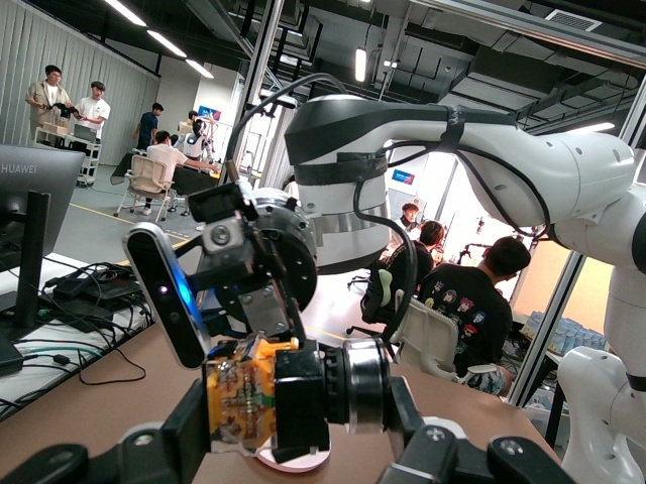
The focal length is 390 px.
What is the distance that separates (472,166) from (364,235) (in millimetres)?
145

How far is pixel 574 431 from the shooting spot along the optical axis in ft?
2.42

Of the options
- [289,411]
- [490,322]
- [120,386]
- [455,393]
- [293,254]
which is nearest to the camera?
[289,411]

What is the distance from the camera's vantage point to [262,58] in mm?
1183

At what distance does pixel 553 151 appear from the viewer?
40.4 cm

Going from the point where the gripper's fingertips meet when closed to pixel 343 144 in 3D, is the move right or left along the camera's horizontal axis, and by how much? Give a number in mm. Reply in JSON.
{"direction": "right", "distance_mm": 26}

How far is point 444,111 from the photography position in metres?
0.38

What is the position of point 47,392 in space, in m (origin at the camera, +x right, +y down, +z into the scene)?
(-0.531, 0.280, 0.739)

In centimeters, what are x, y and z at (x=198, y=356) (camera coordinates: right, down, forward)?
(-8.4, 7.2, 25.6)

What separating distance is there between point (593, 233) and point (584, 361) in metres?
0.43

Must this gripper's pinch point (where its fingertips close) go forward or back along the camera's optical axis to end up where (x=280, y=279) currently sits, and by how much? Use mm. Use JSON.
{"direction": "forward", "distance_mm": 106}

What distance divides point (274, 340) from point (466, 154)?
332 millimetres

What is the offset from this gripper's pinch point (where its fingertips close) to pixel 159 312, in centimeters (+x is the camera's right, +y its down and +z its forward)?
(-9.4, -2.1, 8.0)

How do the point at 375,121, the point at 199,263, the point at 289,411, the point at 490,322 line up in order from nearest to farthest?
the point at 289,411
the point at 199,263
the point at 375,121
the point at 490,322

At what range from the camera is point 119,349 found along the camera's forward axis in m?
0.94

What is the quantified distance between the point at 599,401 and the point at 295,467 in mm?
571

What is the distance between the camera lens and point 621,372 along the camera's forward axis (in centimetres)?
68.7

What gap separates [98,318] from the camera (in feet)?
3.29

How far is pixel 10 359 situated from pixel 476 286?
1951mm

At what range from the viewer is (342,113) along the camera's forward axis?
0.35 metres

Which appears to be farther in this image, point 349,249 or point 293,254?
point 349,249

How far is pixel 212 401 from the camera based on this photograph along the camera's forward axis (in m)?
0.14

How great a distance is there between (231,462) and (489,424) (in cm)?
82.9

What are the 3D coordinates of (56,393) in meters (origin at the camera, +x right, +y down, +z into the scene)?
(-0.520, 0.284, 0.746)

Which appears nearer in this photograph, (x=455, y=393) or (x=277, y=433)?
(x=277, y=433)

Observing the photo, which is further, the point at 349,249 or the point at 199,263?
the point at 349,249

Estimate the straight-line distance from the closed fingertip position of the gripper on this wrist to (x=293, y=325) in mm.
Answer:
106
